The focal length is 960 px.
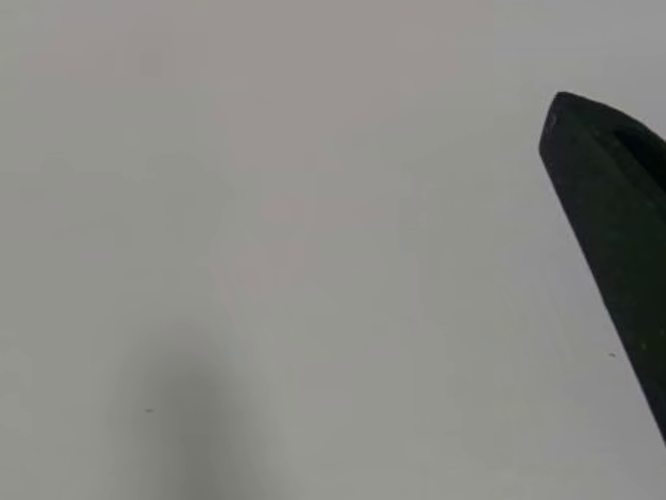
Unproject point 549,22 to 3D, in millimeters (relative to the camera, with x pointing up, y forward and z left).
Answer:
(67, 296, -62)

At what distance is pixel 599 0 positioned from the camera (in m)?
0.306

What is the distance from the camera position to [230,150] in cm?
24.5

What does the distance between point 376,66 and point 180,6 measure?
0.061m

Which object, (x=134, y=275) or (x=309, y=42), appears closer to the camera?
(x=134, y=275)

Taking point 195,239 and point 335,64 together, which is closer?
point 195,239

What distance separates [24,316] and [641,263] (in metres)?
0.137

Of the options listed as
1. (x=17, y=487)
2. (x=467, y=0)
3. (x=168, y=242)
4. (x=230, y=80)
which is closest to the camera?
(x=17, y=487)

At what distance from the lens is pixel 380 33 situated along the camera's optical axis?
0.282 m

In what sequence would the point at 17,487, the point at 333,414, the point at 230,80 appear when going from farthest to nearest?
the point at 230,80, the point at 333,414, the point at 17,487

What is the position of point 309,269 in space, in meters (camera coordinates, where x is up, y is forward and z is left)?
(-0.004, 0.225, 0.006)

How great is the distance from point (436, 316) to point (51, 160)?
9.9 centimetres

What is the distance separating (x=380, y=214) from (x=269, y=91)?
0.163 feet

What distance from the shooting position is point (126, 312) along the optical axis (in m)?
0.209

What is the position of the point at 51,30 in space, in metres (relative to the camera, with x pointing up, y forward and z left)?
(0.064, 0.266, 0.081)

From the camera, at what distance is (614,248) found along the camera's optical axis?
0.116m

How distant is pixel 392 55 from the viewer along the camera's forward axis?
27.7cm

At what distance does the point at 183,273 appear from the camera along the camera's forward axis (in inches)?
8.58

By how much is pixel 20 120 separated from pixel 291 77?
0.248 feet

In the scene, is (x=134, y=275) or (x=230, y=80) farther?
(x=230, y=80)

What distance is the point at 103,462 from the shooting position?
0.612 ft

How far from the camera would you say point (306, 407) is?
0.202 m

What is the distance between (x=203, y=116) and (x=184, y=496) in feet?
0.344
